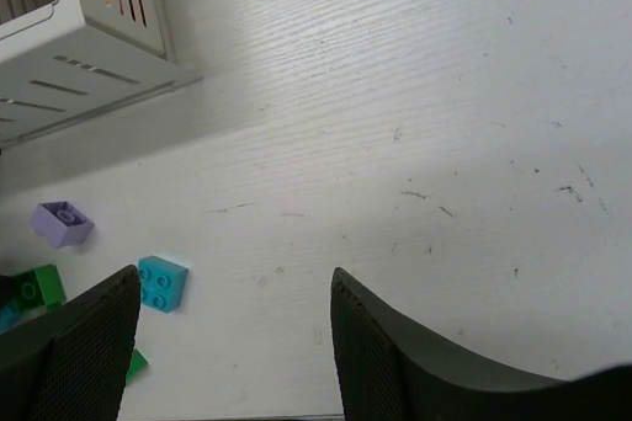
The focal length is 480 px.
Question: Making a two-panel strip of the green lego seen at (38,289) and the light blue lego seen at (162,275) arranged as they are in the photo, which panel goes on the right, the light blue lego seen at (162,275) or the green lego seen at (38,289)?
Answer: The light blue lego.

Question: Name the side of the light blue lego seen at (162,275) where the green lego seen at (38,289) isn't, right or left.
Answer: Right.

